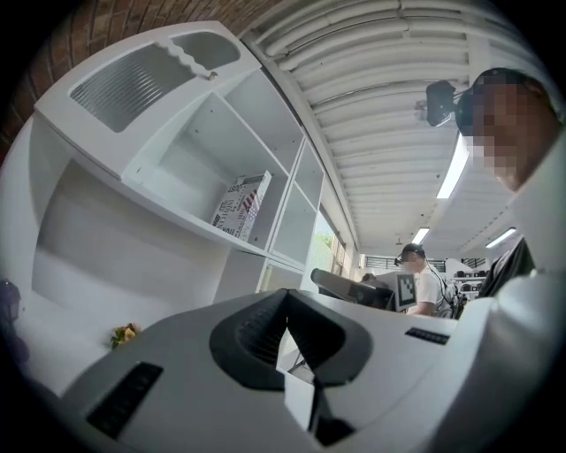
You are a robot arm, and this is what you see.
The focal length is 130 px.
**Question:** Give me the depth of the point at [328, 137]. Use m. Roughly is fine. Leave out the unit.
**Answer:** 1.48

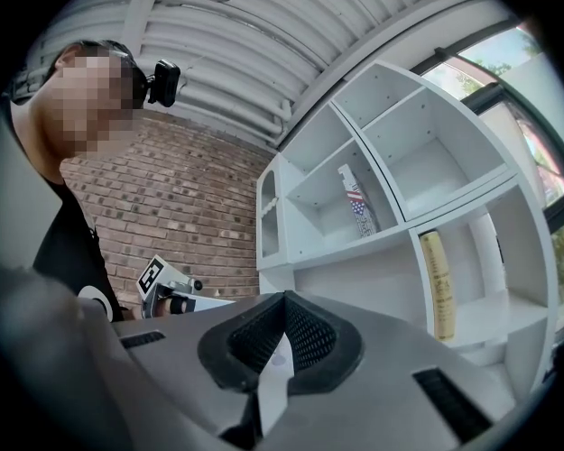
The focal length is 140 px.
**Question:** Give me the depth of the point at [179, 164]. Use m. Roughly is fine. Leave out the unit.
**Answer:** 0.77

